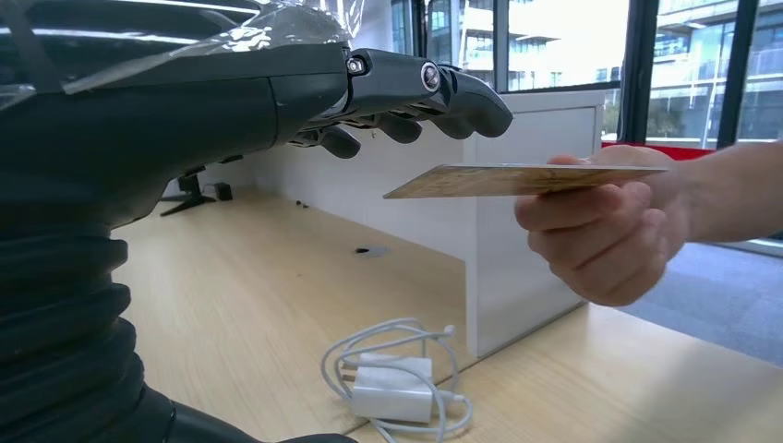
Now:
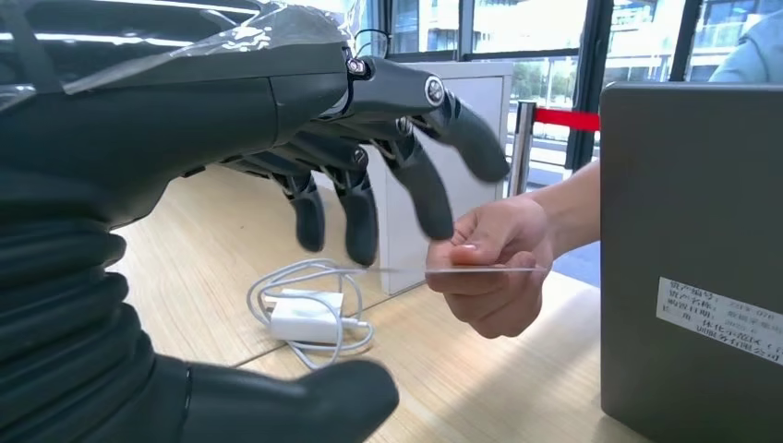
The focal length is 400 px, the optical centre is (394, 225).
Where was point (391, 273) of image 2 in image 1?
[480, 333]
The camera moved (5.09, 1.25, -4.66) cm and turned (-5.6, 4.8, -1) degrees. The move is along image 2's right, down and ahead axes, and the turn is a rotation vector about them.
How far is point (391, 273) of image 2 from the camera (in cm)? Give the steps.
Match in image 1: (480, 333)
Lens distortion: small
With the camera's turn undone = (480, 333) rotated by (5.6, -4.8, 1) degrees = (443, 292)
Parallax in x = 443 - 391 = 52 px
Pixels from centre = 443 - 394 = 49 px
Depth = (focal length * move right - pixels from centre * move ahead) / parallax = (400 * 5.09 - 49 * (-4.66)) / 52 = (2036 - (-228.34)) / 52 = 2264.34 / 52 = 43.5 cm
